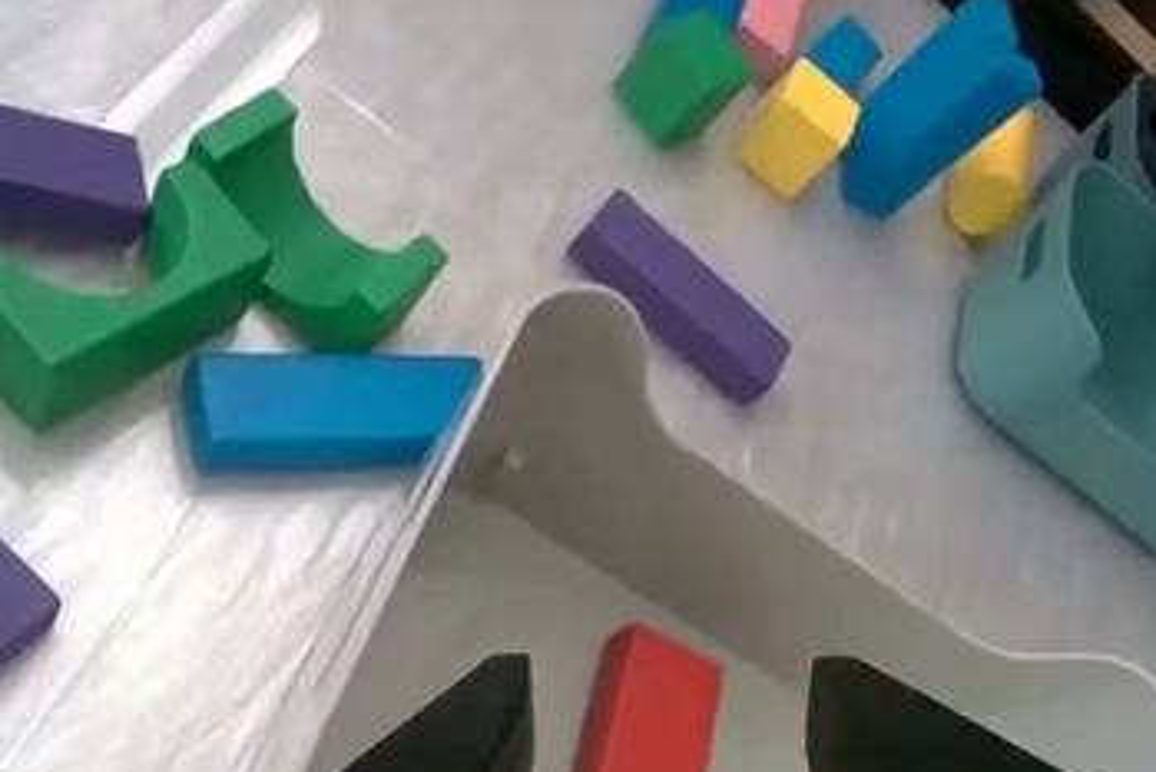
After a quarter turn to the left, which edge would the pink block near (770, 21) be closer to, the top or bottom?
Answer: Top
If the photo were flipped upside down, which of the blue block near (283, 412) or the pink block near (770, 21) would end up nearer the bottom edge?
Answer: The pink block
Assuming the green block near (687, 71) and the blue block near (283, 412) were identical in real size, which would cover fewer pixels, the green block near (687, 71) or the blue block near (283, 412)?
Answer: The green block
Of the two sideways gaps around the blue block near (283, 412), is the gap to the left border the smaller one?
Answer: Yes
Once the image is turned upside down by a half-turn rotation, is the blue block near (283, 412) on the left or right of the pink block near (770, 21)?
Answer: Right
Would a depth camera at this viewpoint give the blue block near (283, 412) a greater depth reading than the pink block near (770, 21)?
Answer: No
